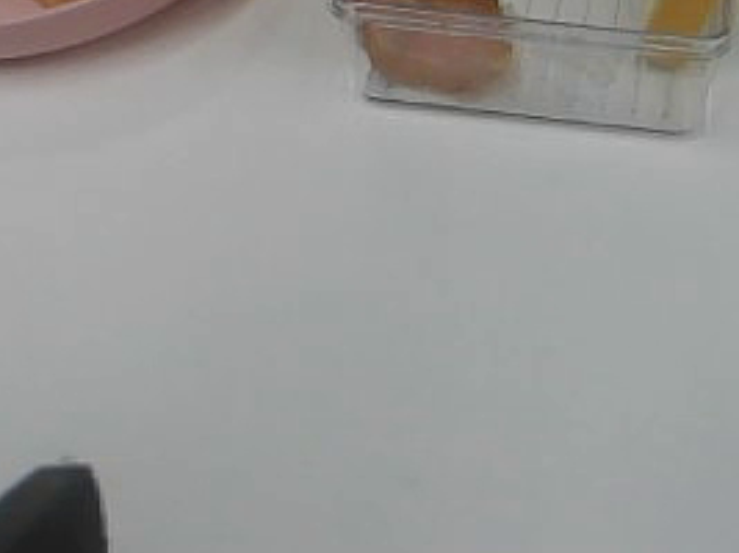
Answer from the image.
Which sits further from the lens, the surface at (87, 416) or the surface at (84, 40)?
surface at (84, 40)

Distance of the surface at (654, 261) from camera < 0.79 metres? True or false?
true

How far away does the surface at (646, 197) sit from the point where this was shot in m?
0.453

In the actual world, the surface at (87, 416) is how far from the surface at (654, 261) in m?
0.180

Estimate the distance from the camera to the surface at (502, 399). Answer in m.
0.411

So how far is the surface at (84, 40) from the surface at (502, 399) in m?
0.207

